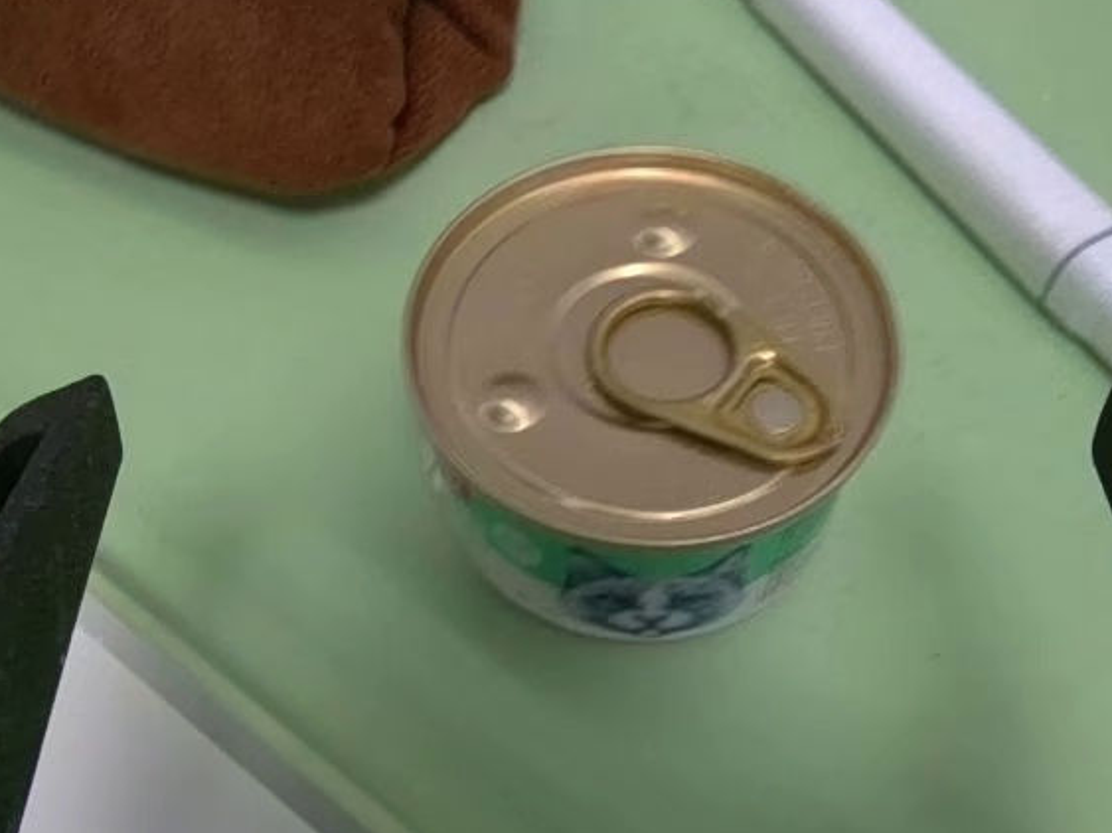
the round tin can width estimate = 7 centimetres
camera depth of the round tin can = 17 centimetres
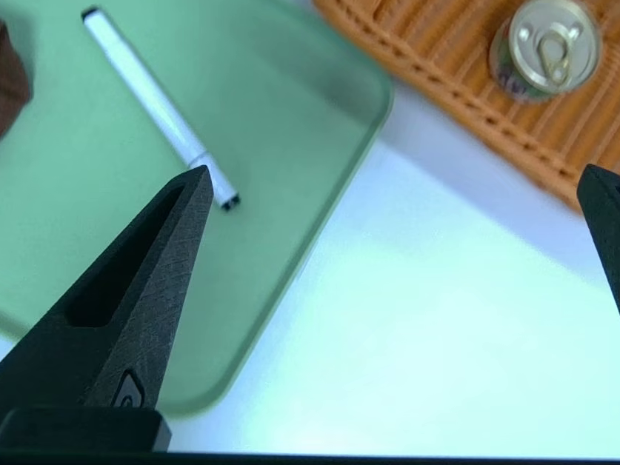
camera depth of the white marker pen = 30 centimetres
